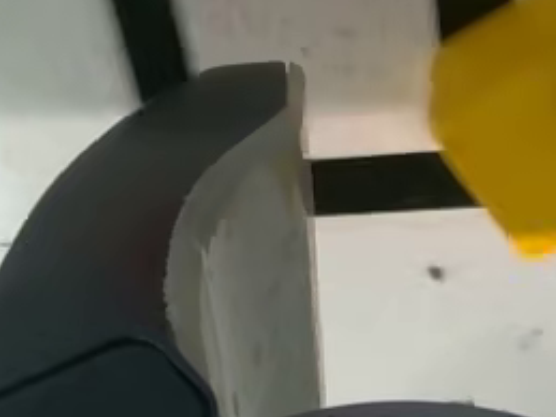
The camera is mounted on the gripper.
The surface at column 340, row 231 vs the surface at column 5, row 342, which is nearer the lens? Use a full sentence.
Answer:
Of the surface at column 340, row 231 and the surface at column 5, row 342, the camera is closer to the surface at column 5, row 342.
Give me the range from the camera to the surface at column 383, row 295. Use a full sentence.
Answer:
The camera depth at the surface at column 383, row 295 is 24.1 cm.
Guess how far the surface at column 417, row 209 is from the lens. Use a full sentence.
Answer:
The distance between the lens and the surface at column 417, row 209 is 22.3 cm.
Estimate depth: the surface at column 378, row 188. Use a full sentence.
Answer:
The distance from the camera to the surface at column 378, row 188 is 22.1 cm.
